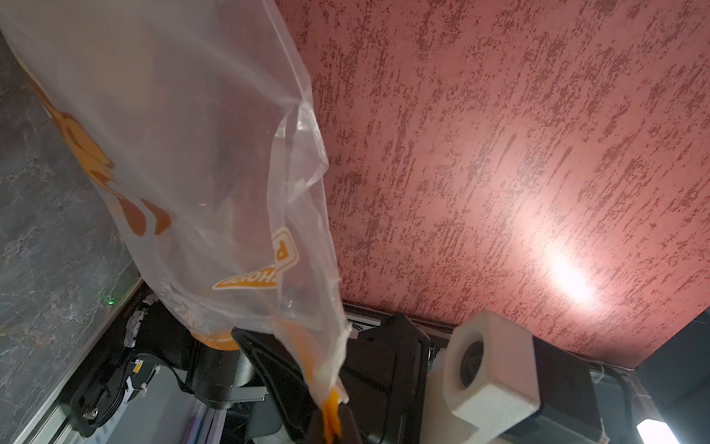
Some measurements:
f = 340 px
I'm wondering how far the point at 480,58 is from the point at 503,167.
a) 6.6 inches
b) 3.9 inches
a
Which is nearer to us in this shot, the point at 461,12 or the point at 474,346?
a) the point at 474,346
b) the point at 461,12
a
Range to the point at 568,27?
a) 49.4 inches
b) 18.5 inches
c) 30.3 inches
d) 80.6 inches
b
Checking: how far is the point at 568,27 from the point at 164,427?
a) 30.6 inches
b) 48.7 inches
a
